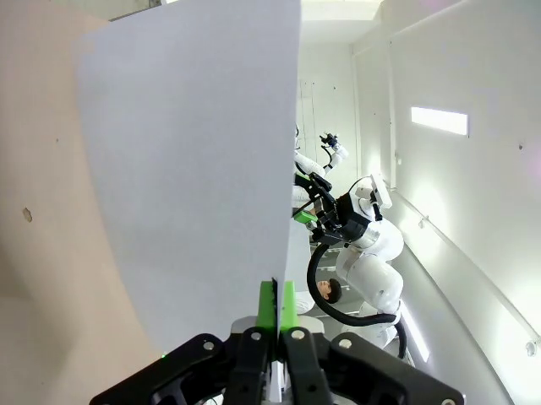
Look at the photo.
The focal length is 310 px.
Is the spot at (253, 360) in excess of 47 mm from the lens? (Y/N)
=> Y
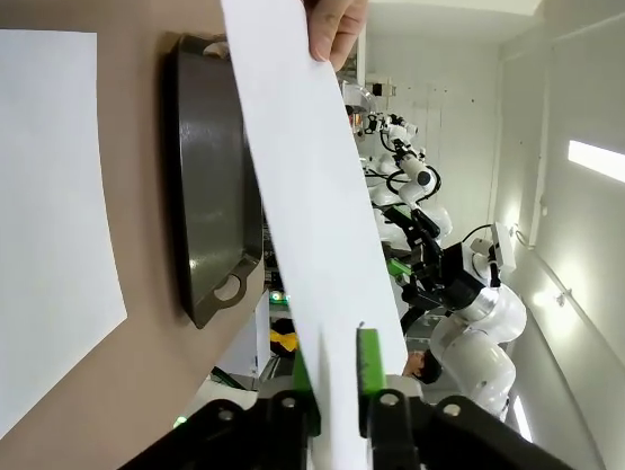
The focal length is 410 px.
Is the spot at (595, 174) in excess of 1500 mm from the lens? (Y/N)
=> Y
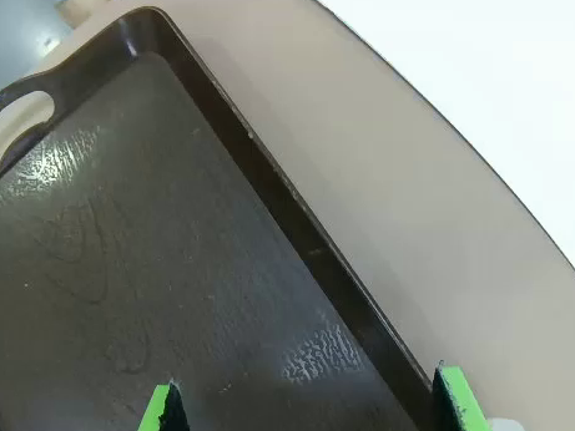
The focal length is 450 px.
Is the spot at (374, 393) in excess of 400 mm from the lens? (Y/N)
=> N
